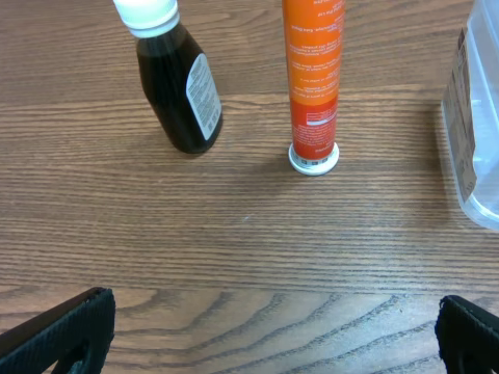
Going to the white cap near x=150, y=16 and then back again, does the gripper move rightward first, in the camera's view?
No

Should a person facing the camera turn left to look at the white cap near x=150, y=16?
No

